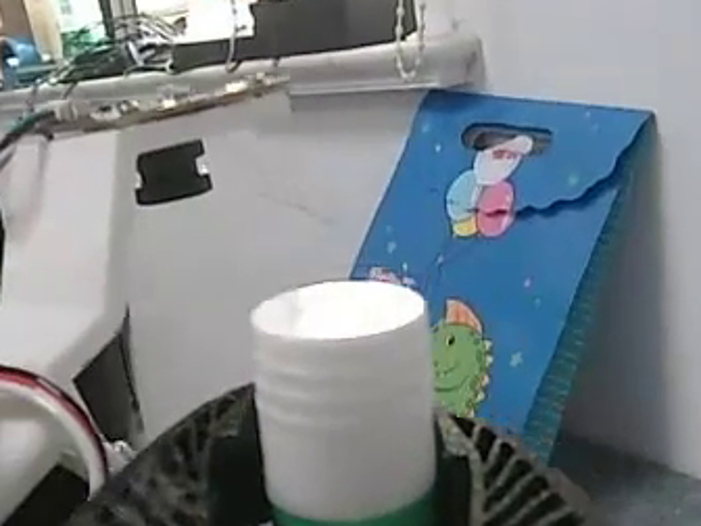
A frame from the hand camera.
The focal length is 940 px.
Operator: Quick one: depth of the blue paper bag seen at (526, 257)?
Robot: 542 millimeters.
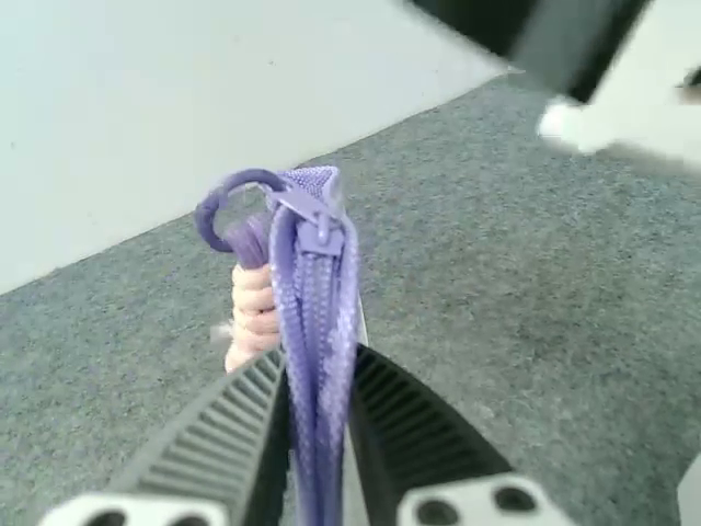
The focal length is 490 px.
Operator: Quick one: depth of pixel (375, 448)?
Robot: 93 millimeters.
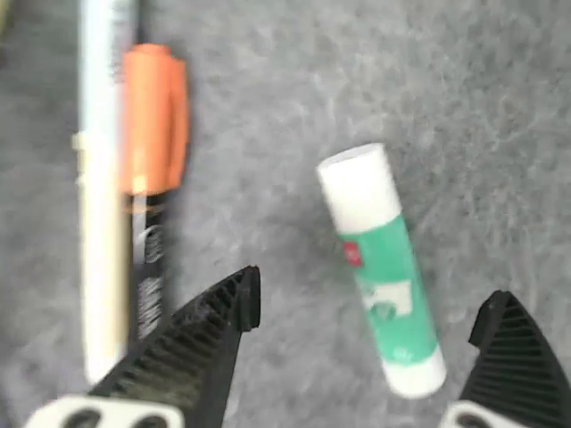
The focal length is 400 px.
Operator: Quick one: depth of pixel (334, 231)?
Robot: 140 millimeters.
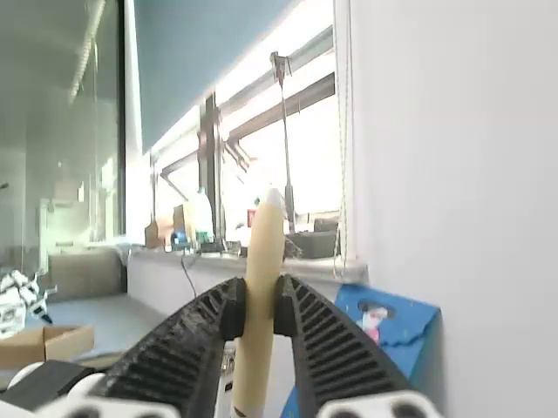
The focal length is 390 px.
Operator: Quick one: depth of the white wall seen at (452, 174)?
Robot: 533 millimeters.
